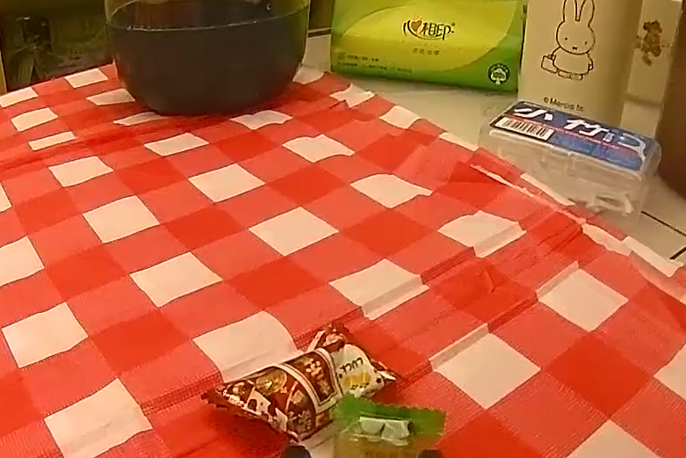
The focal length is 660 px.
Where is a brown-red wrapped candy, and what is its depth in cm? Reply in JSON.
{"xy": [300, 388], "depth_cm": 18.0}
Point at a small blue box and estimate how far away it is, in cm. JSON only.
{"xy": [573, 149], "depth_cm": 28.6}
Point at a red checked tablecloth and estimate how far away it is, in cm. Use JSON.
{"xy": [32, 277], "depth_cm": 23.7}
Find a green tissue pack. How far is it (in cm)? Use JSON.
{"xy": [428, 22], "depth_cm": 41.7}
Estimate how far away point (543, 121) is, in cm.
31.1
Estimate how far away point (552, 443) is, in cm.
18.3
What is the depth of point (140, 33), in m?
0.336
